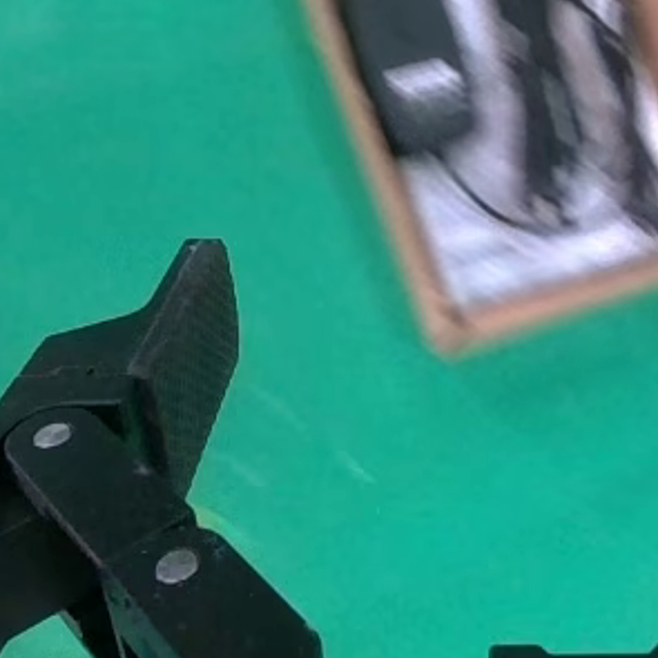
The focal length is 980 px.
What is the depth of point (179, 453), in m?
0.120
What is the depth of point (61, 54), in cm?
45.6
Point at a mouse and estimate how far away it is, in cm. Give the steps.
Location: (395, 10)
Edge pixels: (356, 69), (456, 36)
Apparent span = sqrt((456 - 356)**2 + (69 - 36)**2) = 105 px
True span ~ 5.2 cm
Depth = focal length * true span / apparent span = 980 * 5.2 / 105 = 48.5 cm
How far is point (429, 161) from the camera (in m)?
0.489
